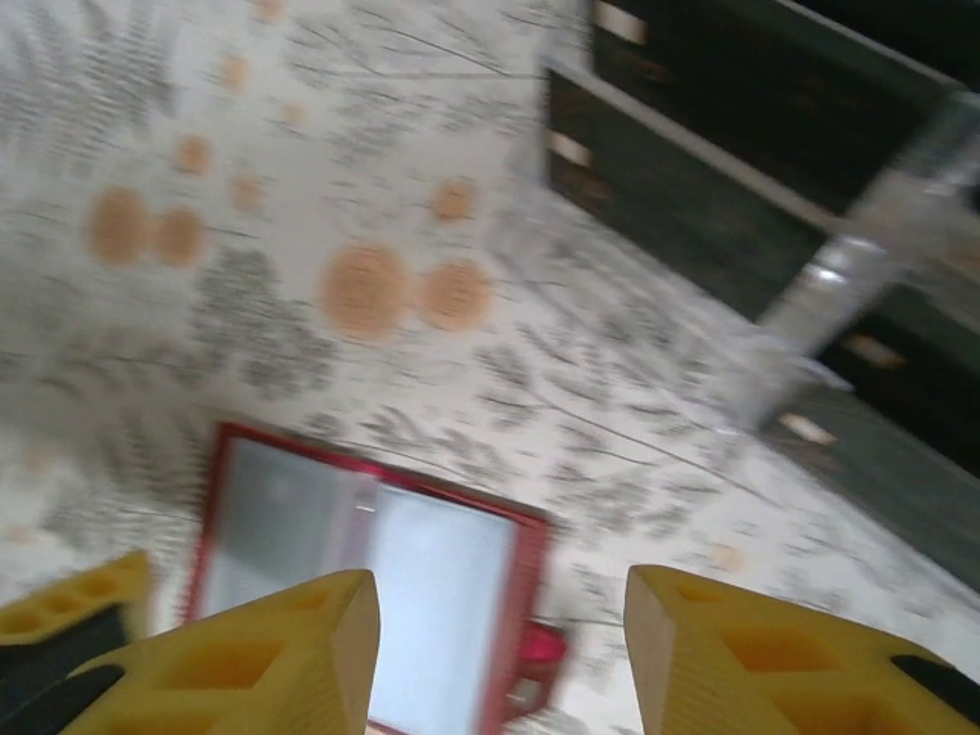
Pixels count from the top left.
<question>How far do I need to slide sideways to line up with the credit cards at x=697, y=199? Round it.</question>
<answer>Looks like 0.05 meters right.</answer>
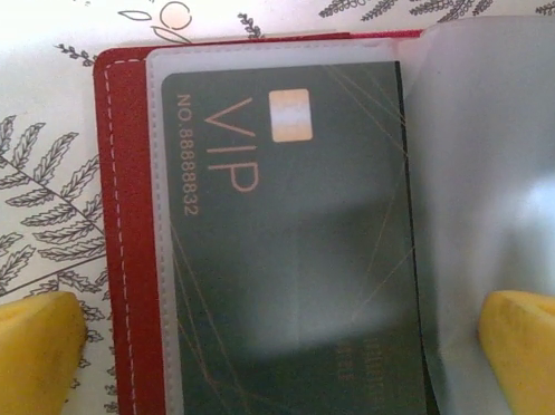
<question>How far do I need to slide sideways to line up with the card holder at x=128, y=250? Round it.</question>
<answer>Looks like 0.04 meters left.</answer>
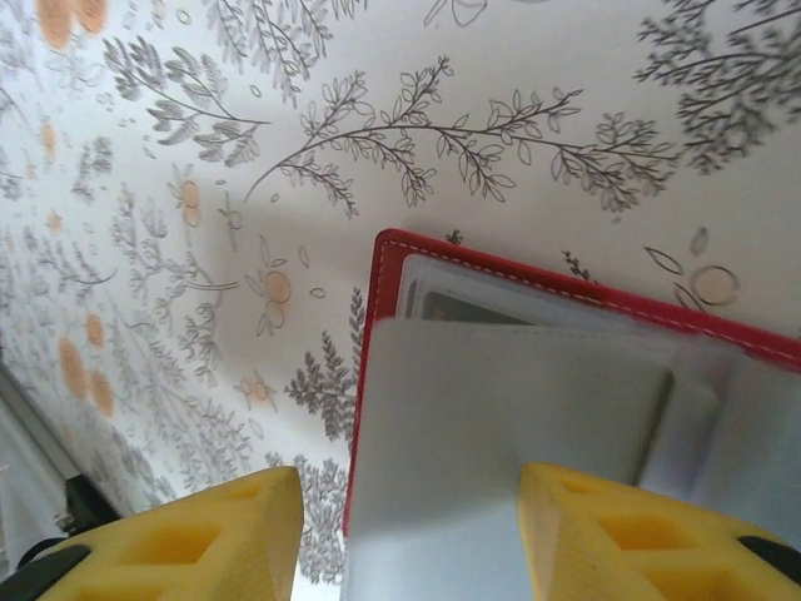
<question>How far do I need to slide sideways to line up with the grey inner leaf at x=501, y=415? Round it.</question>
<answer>Looks like 0.02 meters right.</answer>
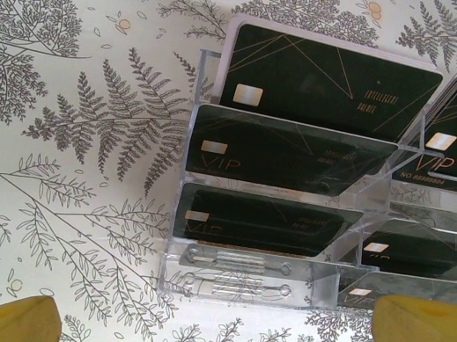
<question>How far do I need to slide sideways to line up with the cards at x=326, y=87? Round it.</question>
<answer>Looks like 0.04 meters right.</answer>
